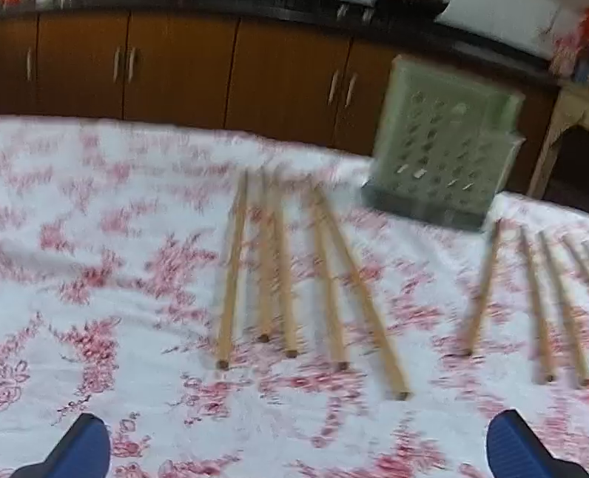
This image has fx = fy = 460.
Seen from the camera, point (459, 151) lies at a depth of 39.2 centimetres.
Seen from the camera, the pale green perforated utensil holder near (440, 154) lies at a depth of 39.6 centimetres.
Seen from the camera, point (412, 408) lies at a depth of 22.5 centimetres.
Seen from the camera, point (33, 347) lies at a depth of 21.3 centimetres.
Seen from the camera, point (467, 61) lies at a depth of 140.9 centimetres.
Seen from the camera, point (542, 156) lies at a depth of 148.9 centimetres.
